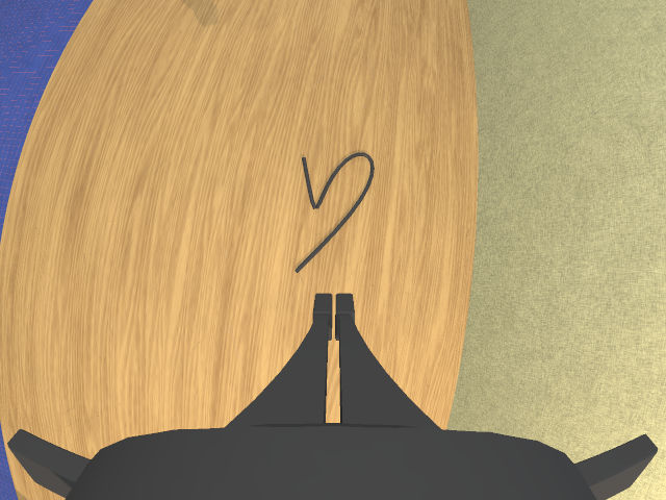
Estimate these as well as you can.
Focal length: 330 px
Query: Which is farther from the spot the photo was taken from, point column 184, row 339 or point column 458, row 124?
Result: point column 458, row 124
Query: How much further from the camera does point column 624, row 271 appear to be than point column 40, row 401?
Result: ~7.7 inches
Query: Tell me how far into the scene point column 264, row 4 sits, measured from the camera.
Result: ~12.6 inches
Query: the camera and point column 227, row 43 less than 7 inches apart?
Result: no
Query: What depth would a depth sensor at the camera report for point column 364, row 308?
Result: ~13.3 inches
